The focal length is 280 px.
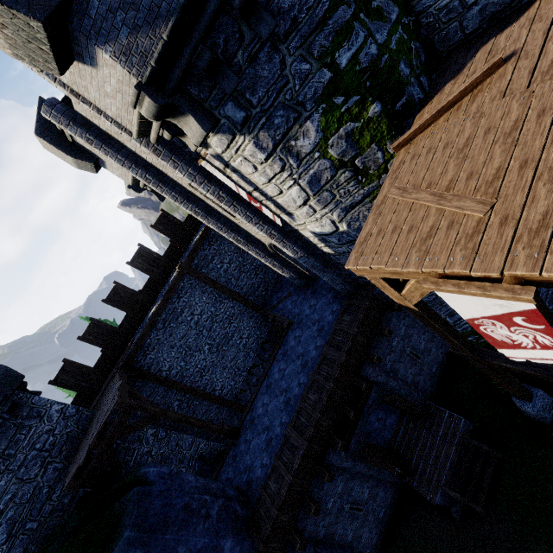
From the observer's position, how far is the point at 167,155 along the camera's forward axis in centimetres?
716

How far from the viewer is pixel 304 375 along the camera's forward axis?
1034 centimetres

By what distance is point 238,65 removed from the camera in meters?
5.22

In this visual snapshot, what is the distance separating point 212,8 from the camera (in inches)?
175

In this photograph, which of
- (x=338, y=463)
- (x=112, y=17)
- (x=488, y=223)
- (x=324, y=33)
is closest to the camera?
(x=488, y=223)

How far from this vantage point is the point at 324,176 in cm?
664

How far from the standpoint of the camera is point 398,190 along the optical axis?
16.5 feet

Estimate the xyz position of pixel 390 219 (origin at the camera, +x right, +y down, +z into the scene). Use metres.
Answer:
(2.00, -0.99, 4.84)

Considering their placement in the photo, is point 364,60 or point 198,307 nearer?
point 364,60

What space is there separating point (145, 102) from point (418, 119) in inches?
213

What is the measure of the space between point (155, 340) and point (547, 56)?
573 inches

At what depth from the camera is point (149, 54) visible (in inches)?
185

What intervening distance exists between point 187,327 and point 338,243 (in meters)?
9.01

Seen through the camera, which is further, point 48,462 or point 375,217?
point 48,462

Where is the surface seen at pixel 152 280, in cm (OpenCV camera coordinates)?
(-615, 19, 1372)

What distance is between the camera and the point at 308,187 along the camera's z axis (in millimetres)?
6820

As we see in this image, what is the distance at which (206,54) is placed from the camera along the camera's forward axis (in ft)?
15.8

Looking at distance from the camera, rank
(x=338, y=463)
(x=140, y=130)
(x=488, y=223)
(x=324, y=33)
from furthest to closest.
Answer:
(x=338, y=463)
(x=140, y=130)
(x=324, y=33)
(x=488, y=223)

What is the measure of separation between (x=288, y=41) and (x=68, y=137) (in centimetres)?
834

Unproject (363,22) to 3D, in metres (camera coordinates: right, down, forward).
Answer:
(1.62, -4.74, 5.16)

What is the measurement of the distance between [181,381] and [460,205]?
1369 centimetres

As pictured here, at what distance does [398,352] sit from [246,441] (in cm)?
693

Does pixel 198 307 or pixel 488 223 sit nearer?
pixel 488 223
